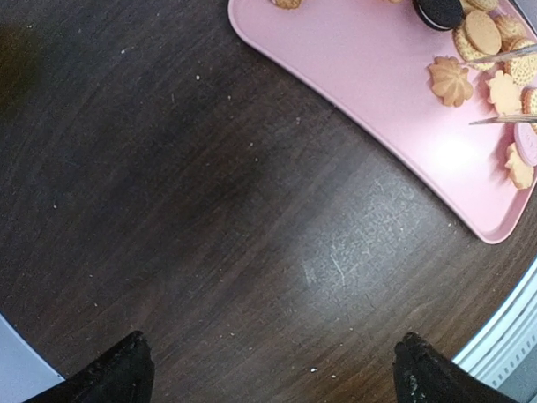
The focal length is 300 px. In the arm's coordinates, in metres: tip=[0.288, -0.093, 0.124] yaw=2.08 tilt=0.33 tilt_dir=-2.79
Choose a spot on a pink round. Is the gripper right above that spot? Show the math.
Pink round: at (525, 145)
Going straight down, the gripper lands at: (264, 258)
Error right in the picture: about 0.233 m
Error up in the picture: about 0.093 m
Picture right, in the arm's axes = (cos(yaw), sin(yaw)) = (cos(2.08), sin(2.08)) = (-0.487, 0.873)
Picture up, in the arm's axes = (-sin(yaw), cos(yaw)) = (-0.873, -0.487)
Move = error right * picture right + error up * picture up = 0.233 * (-0.487, 0.873) + 0.093 * (-0.873, -0.487) = (-0.195, 0.158) m
Goal = tip + move = (0.288, -0.093) + (-0.195, 0.158) = (0.093, 0.065) m
Distance to move = sqrt((-0.195)^2 + 0.158^2) = 0.251 m
Lined up (within 0.02 m)? 0.251 >= 0.02, so no
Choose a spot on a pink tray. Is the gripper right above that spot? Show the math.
Pink tray: at (360, 48)
Going straight down, the gripper lands at: (264, 258)
Error right in the picture: about 0.069 m
Error up in the picture: about 0.155 m
Picture right, in the arm's axes = (cos(yaw), sin(yaw)) = (cos(2.08), sin(2.08)) = (-0.487, 0.873)
Picture up, in the arm's axes = (-sin(yaw), cos(yaw)) = (-0.873, -0.487)
Move = error right * picture right + error up * picture up = 0.069 * (-0.487, 0.873) + 0.155 * (-0.873, -0.487) = (-0.169, -0.015) m
Goal = tip + move = (0.288, -0.093) + (-0.169, -0.015) = (0.119, -0.108) m
Distance to move = sqrt((-0.169)^2 + (-0.015)^2) = 0.170 m
Lined up (within 0.02 m)? 0.170 >= 0.02, so no
